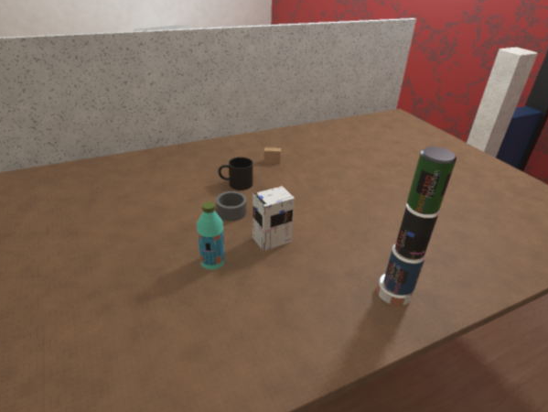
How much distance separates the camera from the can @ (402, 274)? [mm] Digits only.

868

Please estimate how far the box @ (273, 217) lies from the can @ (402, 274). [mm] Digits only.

351

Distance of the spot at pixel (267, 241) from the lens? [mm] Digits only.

1059

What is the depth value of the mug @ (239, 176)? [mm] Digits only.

1293

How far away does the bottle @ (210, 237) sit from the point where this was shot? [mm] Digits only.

947

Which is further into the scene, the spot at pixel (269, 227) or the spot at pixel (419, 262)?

spot at pixel (269, 227)

